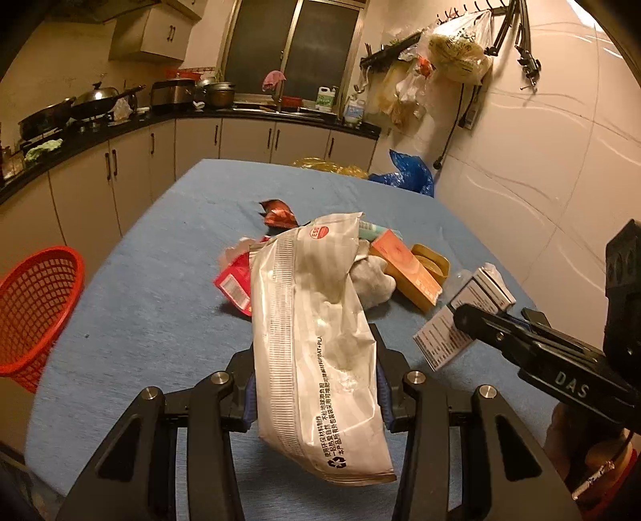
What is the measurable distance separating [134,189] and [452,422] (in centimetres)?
149.6

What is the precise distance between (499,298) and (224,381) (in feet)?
0.531

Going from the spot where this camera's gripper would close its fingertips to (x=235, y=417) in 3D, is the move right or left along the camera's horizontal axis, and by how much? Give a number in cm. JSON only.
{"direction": "left", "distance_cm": 2.6}

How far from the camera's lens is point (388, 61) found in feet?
3.884

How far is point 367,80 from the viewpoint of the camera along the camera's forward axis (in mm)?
1515

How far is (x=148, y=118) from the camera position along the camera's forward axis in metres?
0.953

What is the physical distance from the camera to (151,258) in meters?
0.239

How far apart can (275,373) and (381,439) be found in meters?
0.046

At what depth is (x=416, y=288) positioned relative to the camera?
257mm

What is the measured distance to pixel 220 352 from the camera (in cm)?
17.8

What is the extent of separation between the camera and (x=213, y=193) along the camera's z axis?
1.315ft

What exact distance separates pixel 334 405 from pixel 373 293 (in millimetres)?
163

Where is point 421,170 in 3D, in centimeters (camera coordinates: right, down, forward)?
(44.1, -41.0, 93.6)

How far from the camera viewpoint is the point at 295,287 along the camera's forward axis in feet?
0.340

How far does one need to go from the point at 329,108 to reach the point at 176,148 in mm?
1308

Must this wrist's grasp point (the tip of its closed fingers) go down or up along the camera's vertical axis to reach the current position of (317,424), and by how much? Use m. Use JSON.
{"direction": "down", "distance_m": 0.019}

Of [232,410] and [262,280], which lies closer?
[232,410]

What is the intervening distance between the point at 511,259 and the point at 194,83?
2.018 meters

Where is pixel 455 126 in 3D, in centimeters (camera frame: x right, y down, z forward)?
(53.7, -54.8, 74.1)

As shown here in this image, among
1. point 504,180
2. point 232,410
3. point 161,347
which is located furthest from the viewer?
point 504,180

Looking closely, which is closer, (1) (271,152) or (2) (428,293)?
(2) (428,293)

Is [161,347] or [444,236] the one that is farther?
[444,236]

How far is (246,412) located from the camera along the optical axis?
0.069 m

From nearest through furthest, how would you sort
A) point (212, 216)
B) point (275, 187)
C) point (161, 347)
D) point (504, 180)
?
point (161, 347), point (212, 216), point (275, 187), point (504, 180)

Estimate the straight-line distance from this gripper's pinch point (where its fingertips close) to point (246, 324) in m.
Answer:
0.100

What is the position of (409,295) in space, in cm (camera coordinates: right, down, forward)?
(10.4, 3.3, 26.5)

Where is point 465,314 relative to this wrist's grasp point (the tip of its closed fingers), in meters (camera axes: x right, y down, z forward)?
(0.096, -0.004, 0.007)
